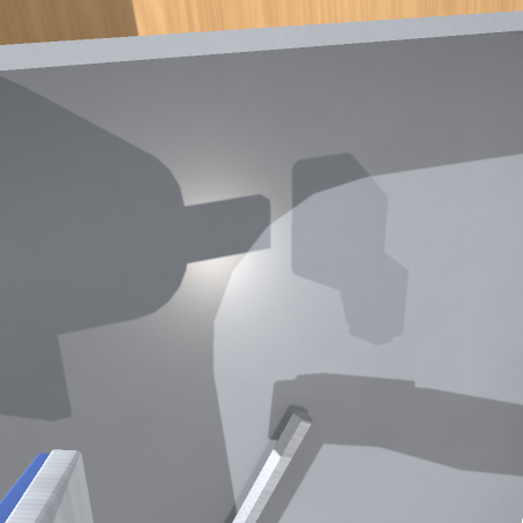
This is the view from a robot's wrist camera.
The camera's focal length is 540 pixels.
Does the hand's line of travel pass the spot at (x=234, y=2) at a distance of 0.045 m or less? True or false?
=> False.
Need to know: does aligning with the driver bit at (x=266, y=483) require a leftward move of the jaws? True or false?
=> True.
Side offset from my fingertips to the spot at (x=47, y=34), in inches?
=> Left 2.1 in.
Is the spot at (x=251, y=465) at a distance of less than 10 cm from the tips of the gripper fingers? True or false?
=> True.
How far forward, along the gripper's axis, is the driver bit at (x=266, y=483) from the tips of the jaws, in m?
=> 0.038 m.
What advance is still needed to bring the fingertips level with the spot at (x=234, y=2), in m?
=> 0.051 m.
